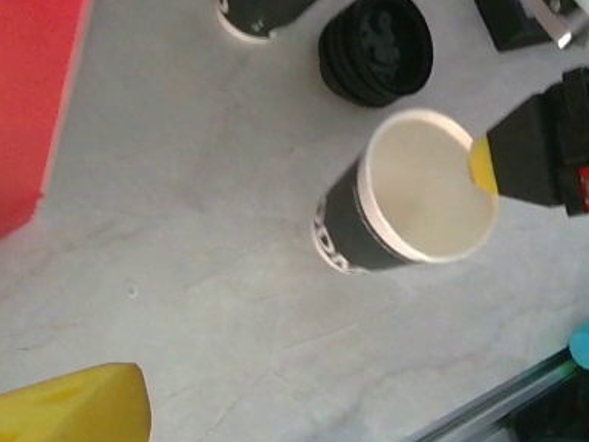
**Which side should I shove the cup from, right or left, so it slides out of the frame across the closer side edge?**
left

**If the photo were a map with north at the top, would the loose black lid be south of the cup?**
no

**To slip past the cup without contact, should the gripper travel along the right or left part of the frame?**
left

